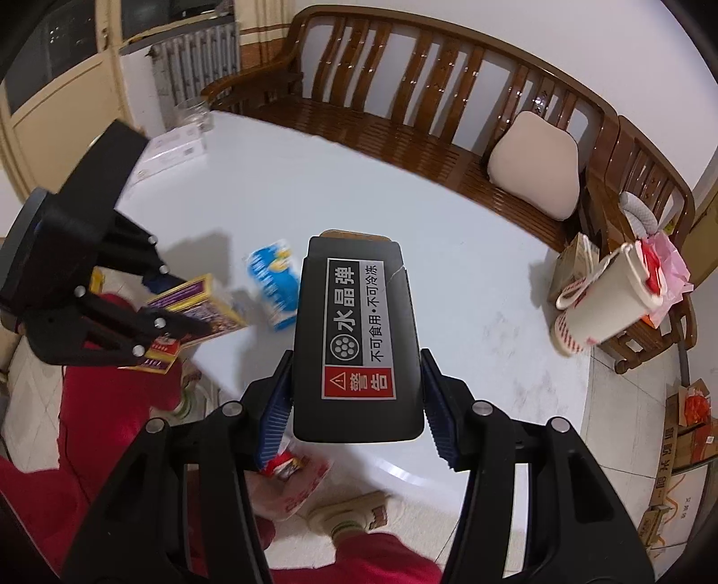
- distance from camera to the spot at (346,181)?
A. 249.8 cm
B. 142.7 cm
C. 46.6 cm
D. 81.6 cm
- C. 46.6 cm
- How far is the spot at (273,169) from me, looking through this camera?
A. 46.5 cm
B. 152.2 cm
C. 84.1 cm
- A. 46.5 cm
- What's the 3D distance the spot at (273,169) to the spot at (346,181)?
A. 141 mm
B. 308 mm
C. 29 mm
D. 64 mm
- A. 141 mm
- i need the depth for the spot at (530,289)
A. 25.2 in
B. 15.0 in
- B. 15.0 in
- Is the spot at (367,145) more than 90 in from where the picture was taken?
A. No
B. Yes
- A. No
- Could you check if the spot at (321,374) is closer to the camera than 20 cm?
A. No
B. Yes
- B. Yes
